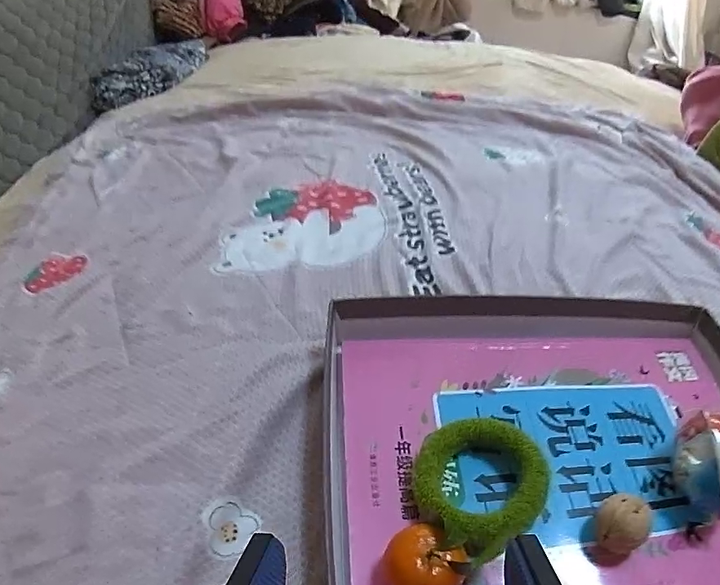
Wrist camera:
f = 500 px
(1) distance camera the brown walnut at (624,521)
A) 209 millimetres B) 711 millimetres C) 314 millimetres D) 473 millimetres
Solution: A) 209 millimetres
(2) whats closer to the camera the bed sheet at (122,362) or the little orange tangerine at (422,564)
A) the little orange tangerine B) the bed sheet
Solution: A) the little orange tangerine
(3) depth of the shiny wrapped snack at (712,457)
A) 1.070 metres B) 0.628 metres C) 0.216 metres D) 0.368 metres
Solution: C) 0.216 metres
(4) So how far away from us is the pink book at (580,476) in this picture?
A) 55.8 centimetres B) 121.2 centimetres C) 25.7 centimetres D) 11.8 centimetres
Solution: C) 25.7 centimetres
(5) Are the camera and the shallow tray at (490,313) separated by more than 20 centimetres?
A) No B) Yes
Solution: B) Yes
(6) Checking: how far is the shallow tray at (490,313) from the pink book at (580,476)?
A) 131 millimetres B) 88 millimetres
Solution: A) 131 millimetres
